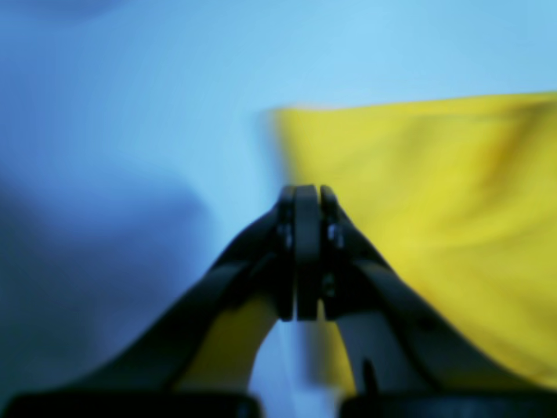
(1) closest to cam between point (188, 28) and point (467, 158)?
Solution: Point (467, 158).
(2) Estimate how far from the lens the shirt near (505, 233) is.
Solution: About 187mm.
(3) Estimate how far from the lens point (450, 194) is.
Solution: About 195mm.
(4) Tell me the distance between the camera and point (496, 169).
Solution: Close to 195mm.
(5) If I'm looking through this camera, how far away is point (205, 168)?
Solution: Somewhere near 213mm.
(6) Does the gap between the lens and point (369, 94) exceed 500mm? (Y/N)
Solution: N
(7) What's the distance between the shirt near (505, 233) and point (518, 302)?
Solution: Just about 43mm.
(8) Where along the depth axis is point (518, 302), counting from the camera?
Solution: 179mm or so.
